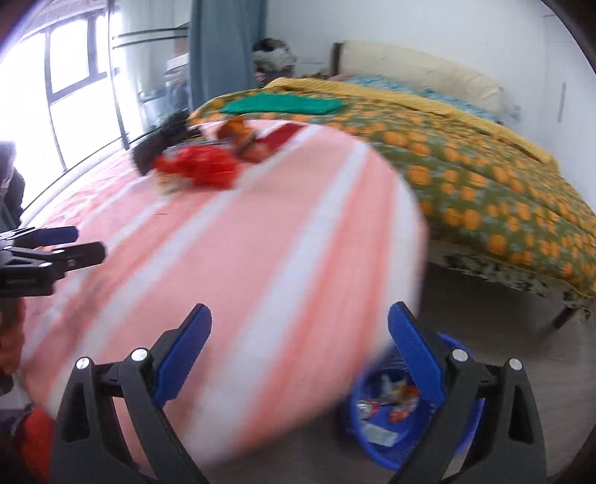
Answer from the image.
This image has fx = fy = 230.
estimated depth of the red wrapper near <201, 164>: 24.0 centimetres
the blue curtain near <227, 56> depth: 133.5 centimetres
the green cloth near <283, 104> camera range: 61.5 centimetres
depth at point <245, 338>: 13.0 centimetres
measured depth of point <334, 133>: 43.0 centimetres
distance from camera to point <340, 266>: 17.4 centimetres
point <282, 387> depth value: 10.9 centimetres
